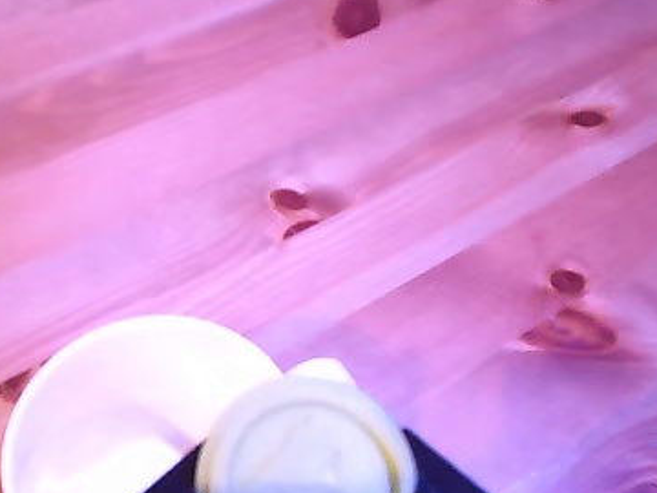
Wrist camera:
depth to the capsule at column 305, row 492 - 4 inches
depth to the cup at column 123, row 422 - 11 inches
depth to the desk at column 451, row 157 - 16 inches
